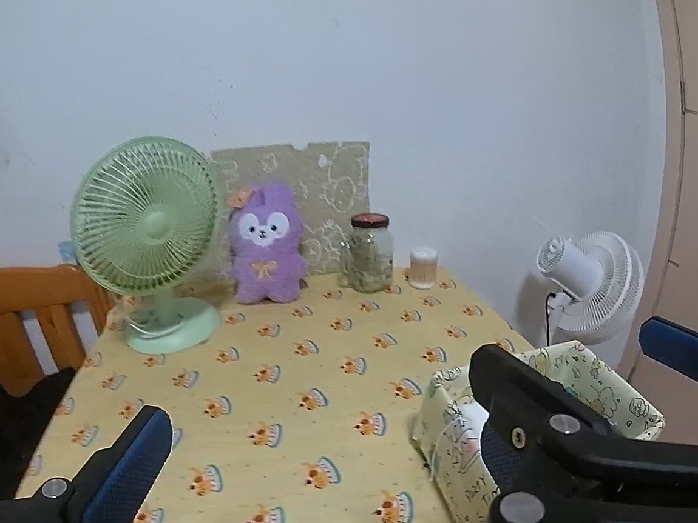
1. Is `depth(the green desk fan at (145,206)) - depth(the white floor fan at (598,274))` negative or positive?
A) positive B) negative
B
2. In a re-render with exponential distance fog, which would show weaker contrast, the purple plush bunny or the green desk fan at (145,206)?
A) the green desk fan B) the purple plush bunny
B
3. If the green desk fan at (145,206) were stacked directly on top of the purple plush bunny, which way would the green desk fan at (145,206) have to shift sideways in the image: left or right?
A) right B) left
A
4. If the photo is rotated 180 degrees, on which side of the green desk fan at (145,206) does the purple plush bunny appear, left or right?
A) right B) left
B
